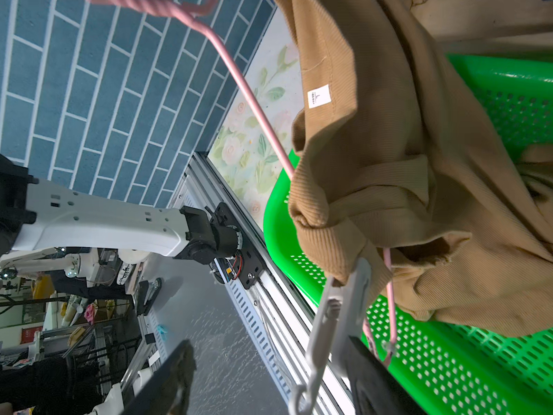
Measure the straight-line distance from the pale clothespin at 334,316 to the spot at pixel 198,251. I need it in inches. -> The distance is about 13.4 in.
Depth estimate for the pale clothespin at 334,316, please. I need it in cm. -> 10.6 cm from the camera.
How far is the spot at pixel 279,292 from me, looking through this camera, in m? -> Approximately 0.425 m.
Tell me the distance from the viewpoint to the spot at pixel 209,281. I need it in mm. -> Estimated at 555 mm.
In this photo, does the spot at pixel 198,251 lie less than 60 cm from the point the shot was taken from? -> yes
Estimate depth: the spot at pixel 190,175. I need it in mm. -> Estimated at 662 mm.
